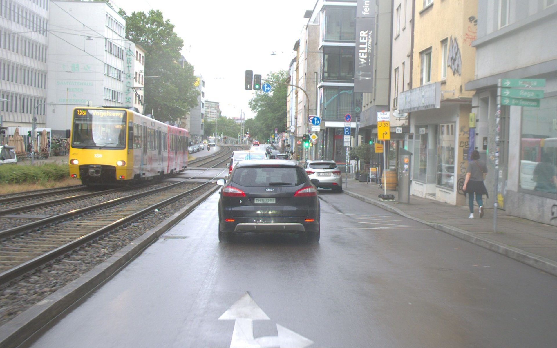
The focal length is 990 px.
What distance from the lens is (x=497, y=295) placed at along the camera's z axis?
37.9 feet

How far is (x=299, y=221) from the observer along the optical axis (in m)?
16.4

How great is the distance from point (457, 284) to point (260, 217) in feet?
14.9

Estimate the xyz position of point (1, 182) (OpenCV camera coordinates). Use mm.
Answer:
(-9269, 410, 33520)

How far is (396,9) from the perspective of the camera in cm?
5114

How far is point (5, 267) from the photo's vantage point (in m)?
14.1

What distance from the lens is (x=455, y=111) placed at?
32547 mm

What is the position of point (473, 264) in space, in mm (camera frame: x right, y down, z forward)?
(2955, 1397, 14950)

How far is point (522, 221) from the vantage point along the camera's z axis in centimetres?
2216

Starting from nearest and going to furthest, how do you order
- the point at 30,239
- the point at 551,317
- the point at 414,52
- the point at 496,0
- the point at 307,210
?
the point at 551,317 → the point at 307,210 → the point at 30,239 → the point at 496,0 → the point at 414,52

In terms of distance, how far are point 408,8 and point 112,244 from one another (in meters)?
33.0

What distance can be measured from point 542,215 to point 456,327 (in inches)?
499

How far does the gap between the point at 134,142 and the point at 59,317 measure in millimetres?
34374

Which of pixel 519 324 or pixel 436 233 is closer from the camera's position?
pixel 519 324

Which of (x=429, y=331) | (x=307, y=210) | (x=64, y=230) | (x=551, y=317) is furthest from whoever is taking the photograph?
(x=64, y=230)

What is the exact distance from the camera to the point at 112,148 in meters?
42.4

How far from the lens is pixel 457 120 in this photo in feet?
105

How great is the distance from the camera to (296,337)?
344 inches

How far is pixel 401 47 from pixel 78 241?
114 feet

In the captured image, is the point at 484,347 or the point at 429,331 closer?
the point at 484,347

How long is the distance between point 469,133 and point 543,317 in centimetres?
2093

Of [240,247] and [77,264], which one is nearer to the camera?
[77,264]

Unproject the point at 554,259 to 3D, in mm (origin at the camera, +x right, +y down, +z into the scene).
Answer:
(4023, 1287, 14393)
